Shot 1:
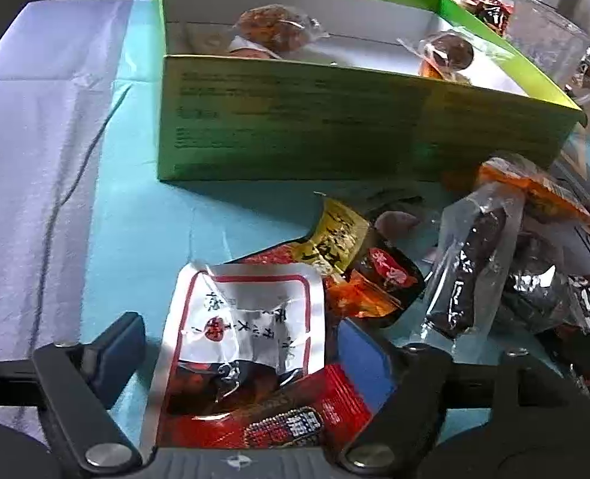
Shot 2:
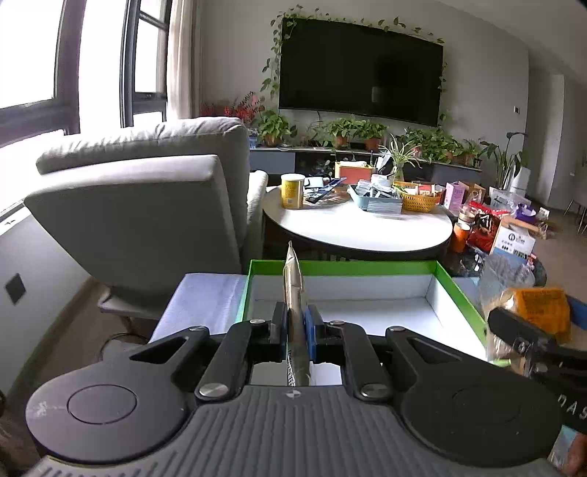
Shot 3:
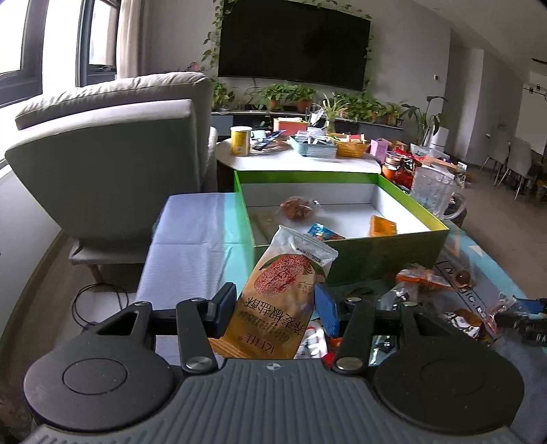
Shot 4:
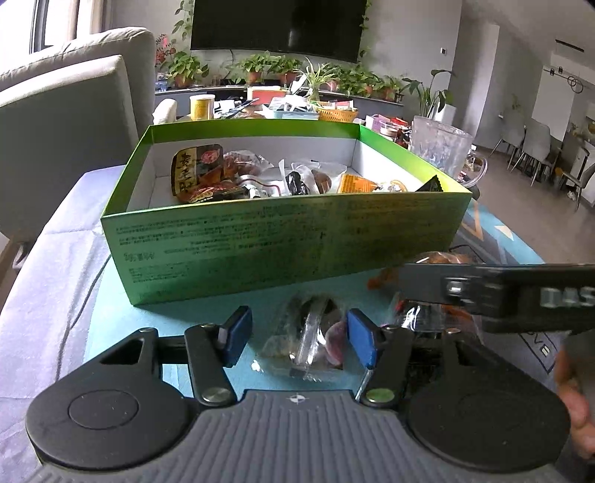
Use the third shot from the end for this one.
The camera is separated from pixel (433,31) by 73.3 in.
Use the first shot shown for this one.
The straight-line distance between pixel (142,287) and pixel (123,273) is 0.4 in.
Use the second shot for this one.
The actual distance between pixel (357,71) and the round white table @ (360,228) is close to 79.4 in.
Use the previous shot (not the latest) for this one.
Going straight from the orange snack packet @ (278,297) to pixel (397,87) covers 133.6 in.
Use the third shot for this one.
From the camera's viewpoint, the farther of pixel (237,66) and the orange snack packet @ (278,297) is pixel (237,66).
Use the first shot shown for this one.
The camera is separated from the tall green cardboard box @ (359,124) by 8.7 in.
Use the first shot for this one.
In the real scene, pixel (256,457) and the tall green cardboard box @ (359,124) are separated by 7.4 in, point to point.
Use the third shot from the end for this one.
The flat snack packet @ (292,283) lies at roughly 6.2 in from the camera.
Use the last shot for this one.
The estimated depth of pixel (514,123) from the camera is 113.4 in.
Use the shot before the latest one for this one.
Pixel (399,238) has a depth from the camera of 11.0 in.
